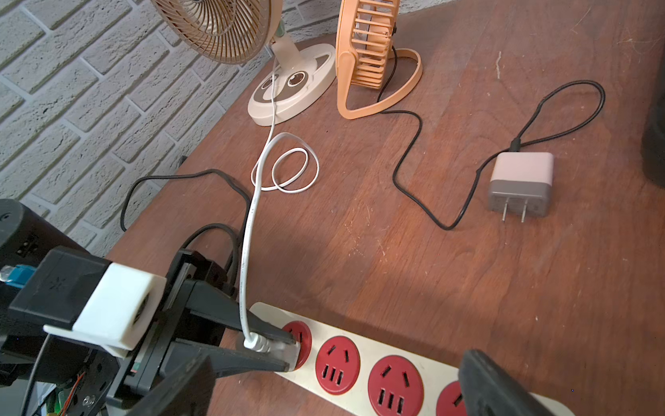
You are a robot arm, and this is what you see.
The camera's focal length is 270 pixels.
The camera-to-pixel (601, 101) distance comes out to 8.4 inches.
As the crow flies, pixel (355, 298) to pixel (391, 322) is 1.6 inches.
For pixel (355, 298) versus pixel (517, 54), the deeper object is pixel (517, 54).
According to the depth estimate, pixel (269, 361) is 7.2 inches from the camera.
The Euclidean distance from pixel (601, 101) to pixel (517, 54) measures 5.2 inches.
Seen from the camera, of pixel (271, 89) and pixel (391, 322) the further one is pixel (271, 89).
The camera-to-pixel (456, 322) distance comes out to 7.6 inches.
